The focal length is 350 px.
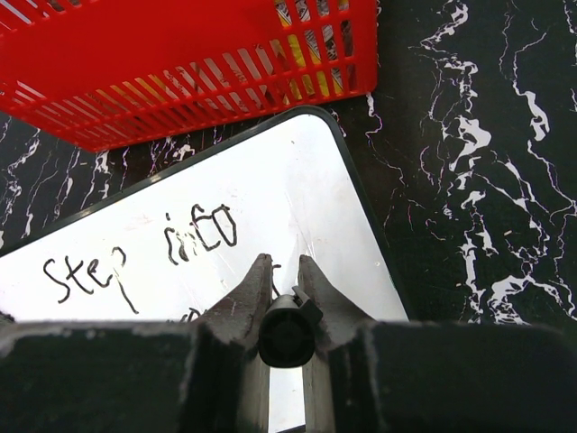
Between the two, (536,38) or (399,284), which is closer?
(399,284)

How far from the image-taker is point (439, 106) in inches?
13.36

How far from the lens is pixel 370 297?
22.8 centimetres

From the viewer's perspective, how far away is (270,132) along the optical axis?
211mm

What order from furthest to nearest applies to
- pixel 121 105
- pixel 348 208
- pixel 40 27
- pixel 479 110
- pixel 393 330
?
pixel 121 105, pixel 479 110, pixel 40 27, pixel 348 208, pixel 393 330

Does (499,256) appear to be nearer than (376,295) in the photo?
No

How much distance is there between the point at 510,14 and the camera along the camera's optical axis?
350mm

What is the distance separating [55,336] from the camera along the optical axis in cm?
3.4

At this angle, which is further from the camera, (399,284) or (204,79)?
(204,79)

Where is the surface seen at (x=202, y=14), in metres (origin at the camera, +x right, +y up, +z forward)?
(-0.067, 0.153, 0.261)

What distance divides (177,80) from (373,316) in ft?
0.90

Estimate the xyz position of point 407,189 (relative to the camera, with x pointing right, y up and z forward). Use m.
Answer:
(0.105, 0.028, 0.321)

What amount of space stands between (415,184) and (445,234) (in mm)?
53

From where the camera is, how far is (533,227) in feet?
0.91

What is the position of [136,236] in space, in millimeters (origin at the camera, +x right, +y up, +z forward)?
(-105, -11, 237)

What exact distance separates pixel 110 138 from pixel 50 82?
0.11 m

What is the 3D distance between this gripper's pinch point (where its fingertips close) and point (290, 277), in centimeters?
8.3

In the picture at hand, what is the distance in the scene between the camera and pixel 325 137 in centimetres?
20.8

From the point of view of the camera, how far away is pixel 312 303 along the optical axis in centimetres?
8.8

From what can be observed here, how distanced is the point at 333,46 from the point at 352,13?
4.2cm

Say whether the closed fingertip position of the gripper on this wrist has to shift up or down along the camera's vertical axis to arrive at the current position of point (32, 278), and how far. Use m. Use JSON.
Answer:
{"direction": "down", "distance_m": 0.023}

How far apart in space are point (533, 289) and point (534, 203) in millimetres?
70

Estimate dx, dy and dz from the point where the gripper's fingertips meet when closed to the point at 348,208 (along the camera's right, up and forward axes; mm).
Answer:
(36, 26, 67)

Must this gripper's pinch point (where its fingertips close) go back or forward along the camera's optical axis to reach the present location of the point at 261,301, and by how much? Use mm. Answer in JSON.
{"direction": "back", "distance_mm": 53}

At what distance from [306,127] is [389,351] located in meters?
0.19

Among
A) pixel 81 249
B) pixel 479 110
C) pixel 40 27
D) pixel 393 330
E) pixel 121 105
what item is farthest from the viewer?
pixel 121 105

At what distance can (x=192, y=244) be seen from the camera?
0.23m
